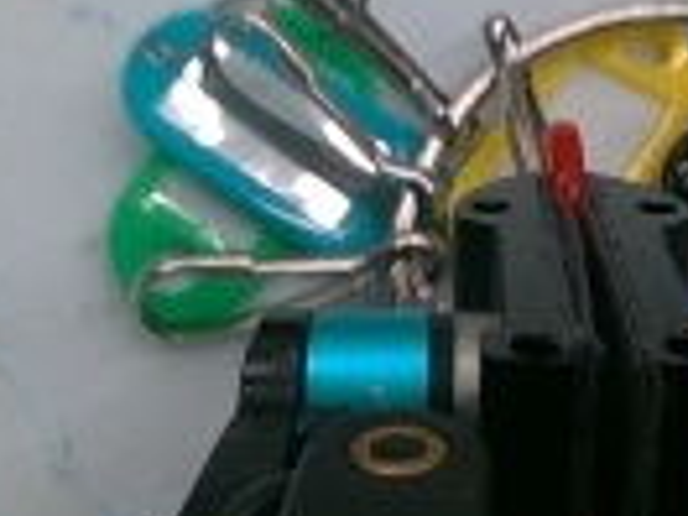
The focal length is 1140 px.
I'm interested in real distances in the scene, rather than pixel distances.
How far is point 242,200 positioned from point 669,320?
0.076 meters

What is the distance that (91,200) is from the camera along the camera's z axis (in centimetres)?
15.7

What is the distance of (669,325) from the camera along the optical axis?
8.3cm

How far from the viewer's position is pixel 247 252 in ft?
0.485

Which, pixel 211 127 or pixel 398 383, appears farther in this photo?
pixel 211 127

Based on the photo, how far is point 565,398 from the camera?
0.081m

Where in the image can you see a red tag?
(560, 164)

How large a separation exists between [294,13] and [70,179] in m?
0.038

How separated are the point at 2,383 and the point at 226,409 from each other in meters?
0.029

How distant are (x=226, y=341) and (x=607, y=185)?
56 mm

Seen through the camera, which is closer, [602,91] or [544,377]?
[544,377]

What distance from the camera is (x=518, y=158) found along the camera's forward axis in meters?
0.151

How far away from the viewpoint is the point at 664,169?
0.152 metres

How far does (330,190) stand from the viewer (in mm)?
148

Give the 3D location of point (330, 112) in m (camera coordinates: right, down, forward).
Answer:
(-0.001, -0.019, 0.151)

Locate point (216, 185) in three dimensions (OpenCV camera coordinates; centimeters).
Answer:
(-1.6, -1.0, 14.9)

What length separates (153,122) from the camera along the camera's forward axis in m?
0.151
